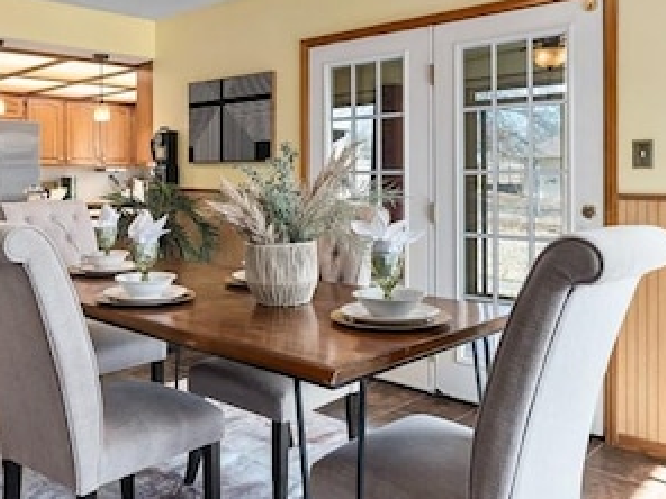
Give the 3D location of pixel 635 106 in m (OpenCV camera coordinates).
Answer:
(1.24, -0.60, 2.86)

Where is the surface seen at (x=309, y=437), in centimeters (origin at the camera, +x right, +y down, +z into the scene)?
(-11, 80, 301)

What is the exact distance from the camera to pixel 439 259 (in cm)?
356

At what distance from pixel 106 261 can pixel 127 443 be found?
0.94 metres

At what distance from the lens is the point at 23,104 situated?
269 inches

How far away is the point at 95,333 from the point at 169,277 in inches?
32.5

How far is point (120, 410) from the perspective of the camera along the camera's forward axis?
1877mm

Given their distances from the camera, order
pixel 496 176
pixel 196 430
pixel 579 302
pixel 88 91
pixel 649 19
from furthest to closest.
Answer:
1. pixel 88 91
2. pixel 496 176
3. pixel 649 19
4. pixel 196 430
5. pixel 579 302

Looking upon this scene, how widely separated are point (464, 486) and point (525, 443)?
19cm

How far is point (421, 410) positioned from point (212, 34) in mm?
2870

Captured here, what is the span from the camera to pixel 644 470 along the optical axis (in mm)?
2818

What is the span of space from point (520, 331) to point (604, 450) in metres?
2.01

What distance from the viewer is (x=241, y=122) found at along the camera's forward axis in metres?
4.40

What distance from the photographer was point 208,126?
4.65 meters

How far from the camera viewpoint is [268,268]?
1854 millimetres

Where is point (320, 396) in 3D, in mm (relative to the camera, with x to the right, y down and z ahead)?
(-46, 443, 2127)

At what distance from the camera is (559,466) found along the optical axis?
154cm

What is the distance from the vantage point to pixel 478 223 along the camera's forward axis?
342cm

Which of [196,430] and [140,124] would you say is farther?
[140,124]

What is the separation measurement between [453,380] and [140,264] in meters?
1.96

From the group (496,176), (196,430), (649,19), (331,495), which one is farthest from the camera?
(496,176)

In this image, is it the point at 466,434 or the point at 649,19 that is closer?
the point at 466,434

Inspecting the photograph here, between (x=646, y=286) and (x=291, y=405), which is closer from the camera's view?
(x=291, y=405)
